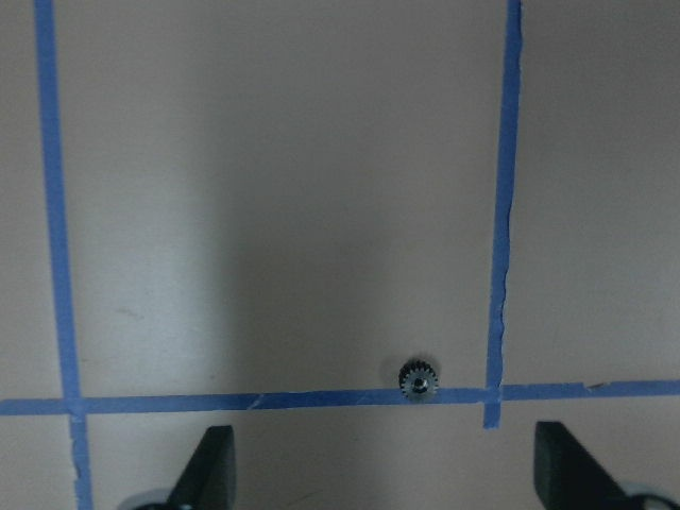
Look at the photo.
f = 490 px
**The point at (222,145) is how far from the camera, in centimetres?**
Approx. 25.8 cm

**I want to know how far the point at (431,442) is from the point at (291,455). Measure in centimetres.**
Approx. 8.2 cm

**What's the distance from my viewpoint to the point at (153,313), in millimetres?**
Approx. 272 mm

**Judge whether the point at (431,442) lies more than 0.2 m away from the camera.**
Yep

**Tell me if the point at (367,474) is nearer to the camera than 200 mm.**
Nope

